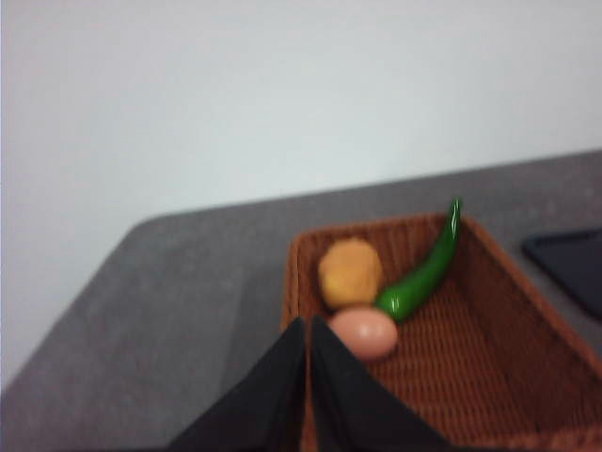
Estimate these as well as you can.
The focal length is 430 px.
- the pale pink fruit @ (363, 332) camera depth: 13.1 inches
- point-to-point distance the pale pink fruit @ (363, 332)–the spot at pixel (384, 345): 0.8 inches
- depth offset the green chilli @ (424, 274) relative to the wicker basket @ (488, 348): 2.2 inches
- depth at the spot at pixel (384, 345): 13.2 inches
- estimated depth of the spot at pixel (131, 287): 21.2 inches
